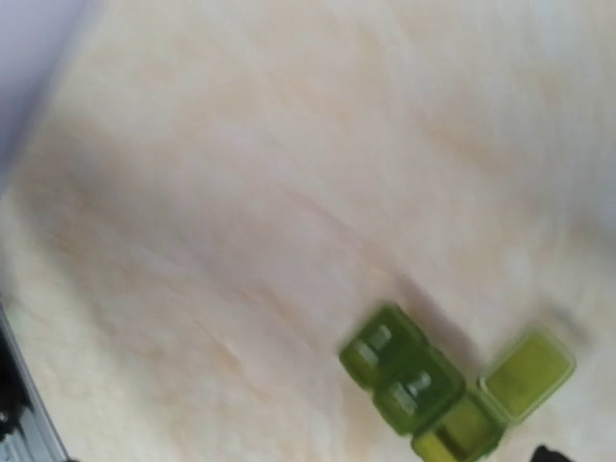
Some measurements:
Prompt: Is the spot at column 525, row 218 farther from the camera than the spot at column 99, row 151? (Y/N)
Response: N

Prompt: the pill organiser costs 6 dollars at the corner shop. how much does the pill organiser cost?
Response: 6 dollars

Prompt: Is it the case that the point at column 409, row 375 lies farther from the camera than the spot at column 53, row 89? (Y/N)
Response: N

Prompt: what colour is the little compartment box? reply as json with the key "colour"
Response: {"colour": "green"}

Prompt: At what distance from the camera does the open lid at column 527, row 373 appear? Roughly is fine.
Response: 21 centimeters

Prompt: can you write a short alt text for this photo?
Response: a small plastic box with several compartments, one of them open, sits on a pale mottled surface.

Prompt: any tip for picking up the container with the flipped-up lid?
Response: keep it level so nothing spills

